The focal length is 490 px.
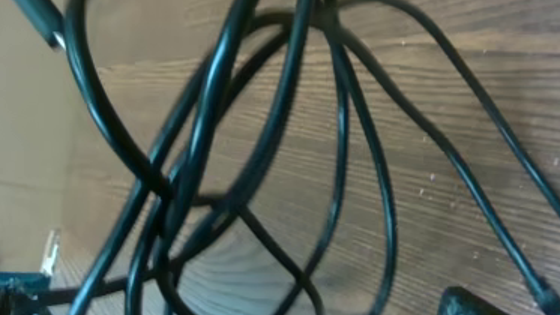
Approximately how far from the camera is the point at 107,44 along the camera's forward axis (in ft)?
2.498

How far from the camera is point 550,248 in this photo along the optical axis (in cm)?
24.0

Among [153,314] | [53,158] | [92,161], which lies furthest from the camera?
[53,158]

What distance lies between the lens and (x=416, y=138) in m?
0.301

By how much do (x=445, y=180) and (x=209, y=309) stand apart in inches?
10.10

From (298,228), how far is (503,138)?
0.160 meters

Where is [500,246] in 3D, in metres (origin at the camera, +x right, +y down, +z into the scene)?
(0.108, 0.044, 0.257)

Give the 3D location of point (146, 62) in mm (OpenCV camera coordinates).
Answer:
(-179, -128, 631)

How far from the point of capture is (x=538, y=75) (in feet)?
0.828

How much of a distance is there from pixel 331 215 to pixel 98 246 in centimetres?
44.7

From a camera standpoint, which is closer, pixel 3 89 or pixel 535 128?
pixel 535 128

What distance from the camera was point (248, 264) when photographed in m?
0.408

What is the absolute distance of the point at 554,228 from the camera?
0.239 m

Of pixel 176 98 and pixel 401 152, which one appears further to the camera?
pixel 176 98

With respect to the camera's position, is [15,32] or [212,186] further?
[15,32]

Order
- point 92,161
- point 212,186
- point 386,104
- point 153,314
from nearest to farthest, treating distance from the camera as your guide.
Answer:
1. point 386,104
2. point 212,186
3. point 153,314
4. point 92,161

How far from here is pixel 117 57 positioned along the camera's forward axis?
71.6 centimetres

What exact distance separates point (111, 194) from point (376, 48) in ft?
1.508

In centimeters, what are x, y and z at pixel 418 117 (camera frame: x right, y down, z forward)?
(8.0, -2.4, 29.6)

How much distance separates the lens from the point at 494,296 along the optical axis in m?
0.256

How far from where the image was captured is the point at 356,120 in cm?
33.7

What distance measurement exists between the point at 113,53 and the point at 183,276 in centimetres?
41.4

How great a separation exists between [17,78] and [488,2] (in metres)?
0.730
